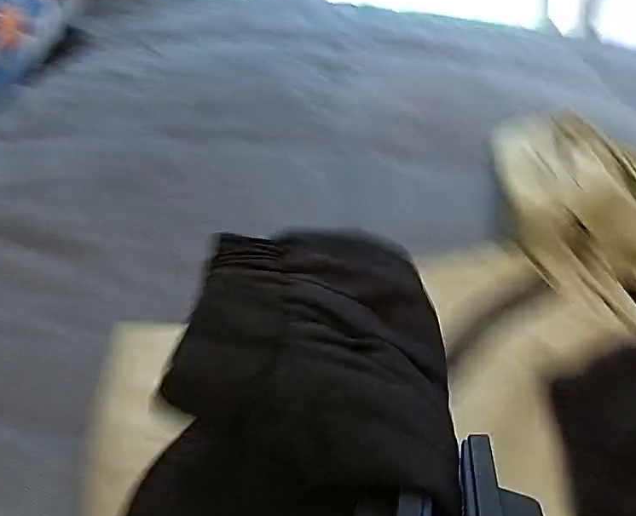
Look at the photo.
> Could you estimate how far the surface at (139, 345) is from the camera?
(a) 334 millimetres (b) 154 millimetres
a
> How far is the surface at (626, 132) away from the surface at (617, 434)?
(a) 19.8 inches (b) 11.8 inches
a
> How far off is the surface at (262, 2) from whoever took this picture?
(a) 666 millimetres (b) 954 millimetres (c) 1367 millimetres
b
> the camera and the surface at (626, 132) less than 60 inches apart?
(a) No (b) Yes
b
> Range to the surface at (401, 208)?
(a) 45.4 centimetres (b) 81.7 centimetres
a
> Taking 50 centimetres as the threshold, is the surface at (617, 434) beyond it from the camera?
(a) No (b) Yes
a
